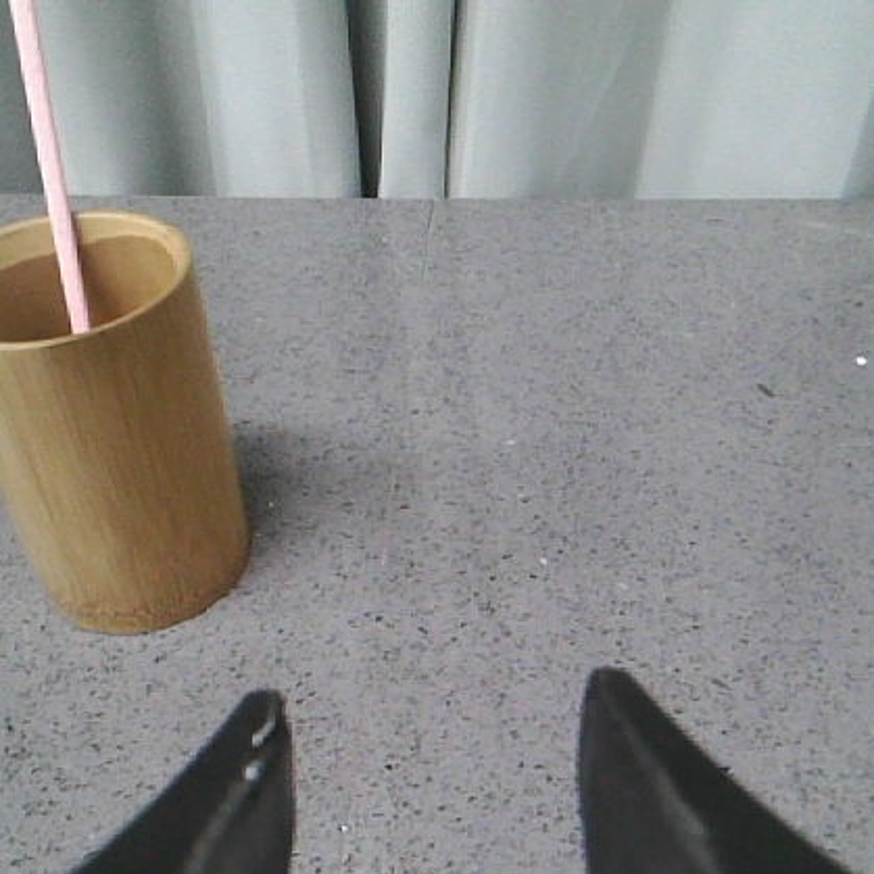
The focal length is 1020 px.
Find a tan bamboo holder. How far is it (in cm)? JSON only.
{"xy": [96, 418], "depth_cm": 30.7}
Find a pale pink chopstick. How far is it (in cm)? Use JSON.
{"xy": [49, 165], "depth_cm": 33.9}
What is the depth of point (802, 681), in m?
0.355
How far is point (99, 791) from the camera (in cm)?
32.9
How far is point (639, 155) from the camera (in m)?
0.645
